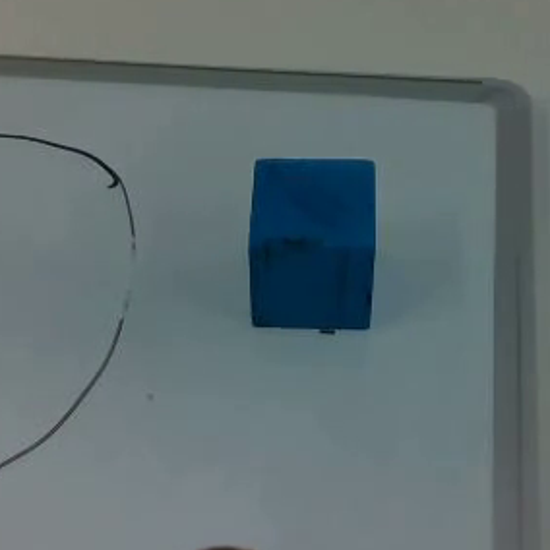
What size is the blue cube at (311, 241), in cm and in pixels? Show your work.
Actual size ≈ 6.9 cm
Edges: (311, 159), (311, 328)
Size in pixels = 328 - 159 = 169 px
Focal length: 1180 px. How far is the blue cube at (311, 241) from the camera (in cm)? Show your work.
Distance = focal length * actual size / size in pixels = 1180 * 6.9 / 169 = 48.2 cm
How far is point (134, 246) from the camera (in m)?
0.526
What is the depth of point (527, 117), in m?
0.579
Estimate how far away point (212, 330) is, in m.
0.493
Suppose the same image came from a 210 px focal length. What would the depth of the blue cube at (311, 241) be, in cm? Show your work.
Distance = focal length * actual size / size in pixels = 210 * 6.9 / 169 = 8.6 cm
